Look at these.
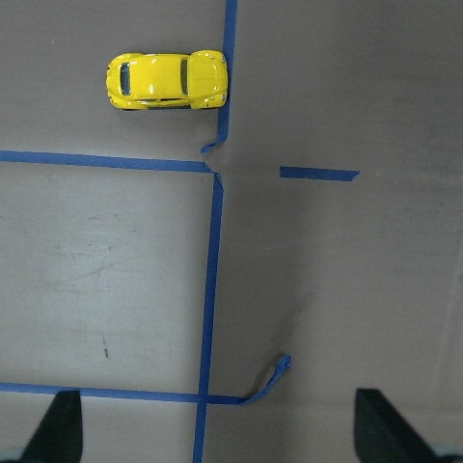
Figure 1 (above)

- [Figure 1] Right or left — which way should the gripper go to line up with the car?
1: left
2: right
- 1
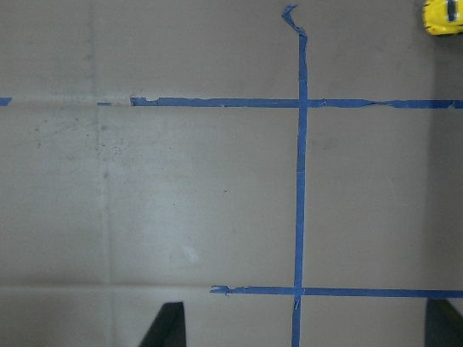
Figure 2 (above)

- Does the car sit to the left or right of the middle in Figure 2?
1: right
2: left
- 1
